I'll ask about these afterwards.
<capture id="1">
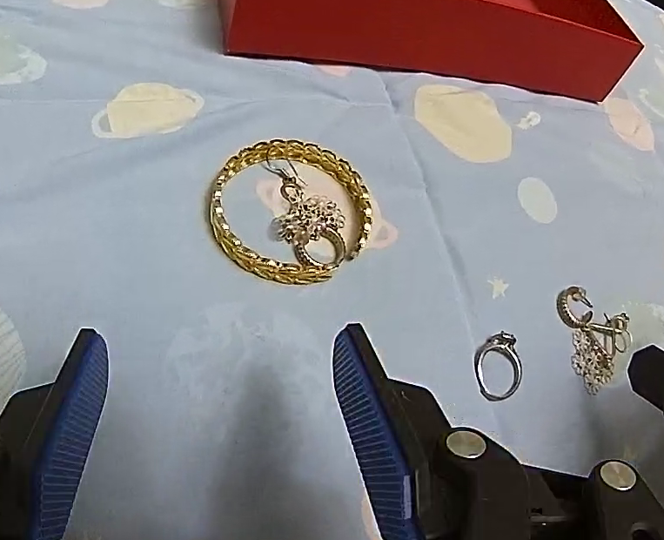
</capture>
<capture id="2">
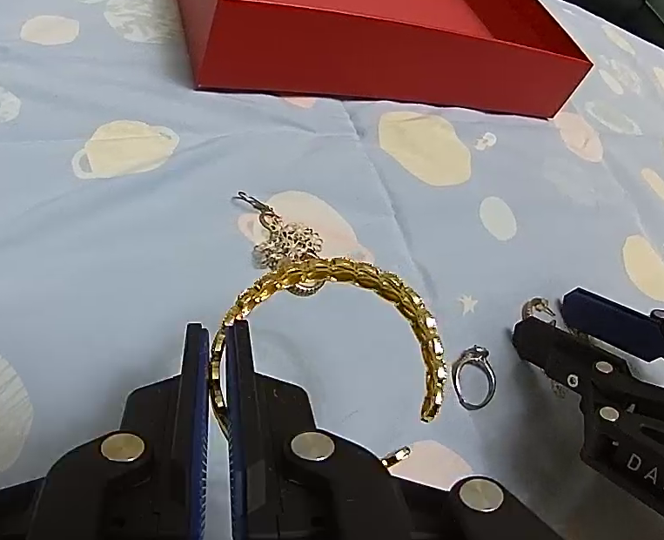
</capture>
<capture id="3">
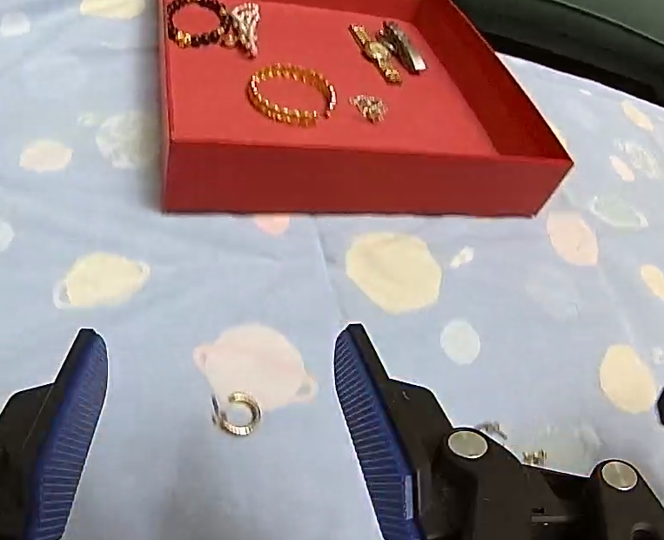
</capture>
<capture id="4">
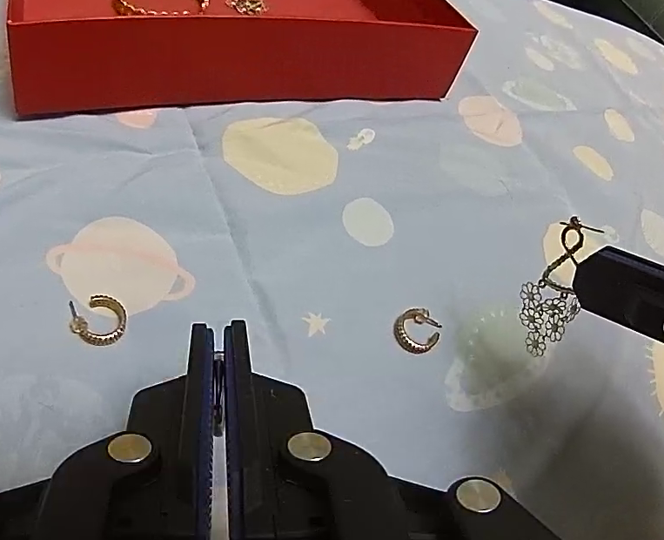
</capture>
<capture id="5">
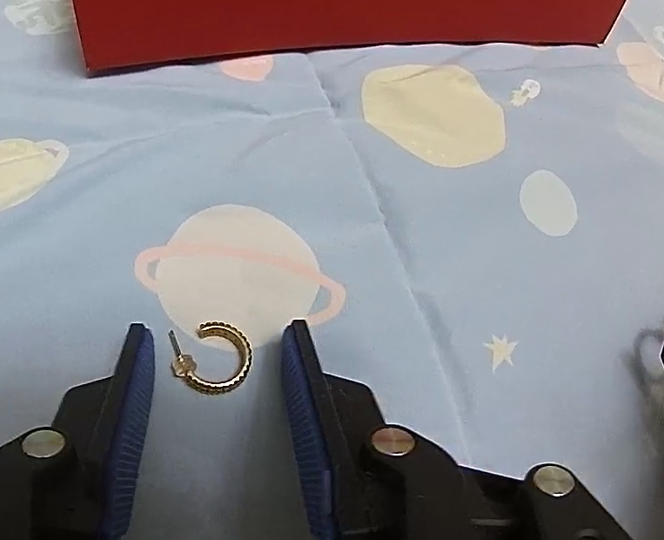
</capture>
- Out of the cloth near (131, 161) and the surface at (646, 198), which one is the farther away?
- Farther: the surface at (646, 198)
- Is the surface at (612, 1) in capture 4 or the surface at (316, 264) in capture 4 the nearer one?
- The closer one is the surface at (316, 264) in capture 4.
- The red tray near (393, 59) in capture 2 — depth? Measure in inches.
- Looks like 9.7 inches.
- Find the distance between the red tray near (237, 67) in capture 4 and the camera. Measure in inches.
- About 9.1 inches.
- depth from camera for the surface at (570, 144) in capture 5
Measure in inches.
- Looks like 7.4 inches.
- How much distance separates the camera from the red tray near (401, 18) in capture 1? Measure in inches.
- 8.8 inches, roughly.
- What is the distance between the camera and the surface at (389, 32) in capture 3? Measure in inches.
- About 16.4 inches from the camera.
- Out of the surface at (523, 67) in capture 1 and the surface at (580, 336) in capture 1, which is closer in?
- The surface at (580, 336) in capture 1 is nearer the lens.
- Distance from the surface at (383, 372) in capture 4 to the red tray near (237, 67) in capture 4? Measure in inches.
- ~5.8 inches
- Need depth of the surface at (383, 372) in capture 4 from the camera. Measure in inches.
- I'd say 7.6 inches.
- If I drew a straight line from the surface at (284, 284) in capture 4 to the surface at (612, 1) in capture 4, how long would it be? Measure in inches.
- Roughly 51.7 inches in a straight line.
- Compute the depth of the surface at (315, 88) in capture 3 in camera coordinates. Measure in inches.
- Somewhere near 14.0 inches.
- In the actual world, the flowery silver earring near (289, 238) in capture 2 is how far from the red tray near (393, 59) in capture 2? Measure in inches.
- About 4.3 inches apart.
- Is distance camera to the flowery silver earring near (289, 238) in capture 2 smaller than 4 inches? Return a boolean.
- false
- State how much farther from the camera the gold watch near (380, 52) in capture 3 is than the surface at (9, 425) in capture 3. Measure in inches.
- Something like 12.6 inches.
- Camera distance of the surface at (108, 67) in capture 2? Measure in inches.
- Approximately 8.5 inches.
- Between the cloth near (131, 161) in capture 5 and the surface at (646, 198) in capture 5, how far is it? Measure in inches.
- Roughly 7.3 inches.
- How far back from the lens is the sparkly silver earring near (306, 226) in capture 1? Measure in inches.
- It's roughly 7.5 inches from the lens.
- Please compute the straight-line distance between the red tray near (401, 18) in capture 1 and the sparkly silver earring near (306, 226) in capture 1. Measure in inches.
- Around 4.3 inches.
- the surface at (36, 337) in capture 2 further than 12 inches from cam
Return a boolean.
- false
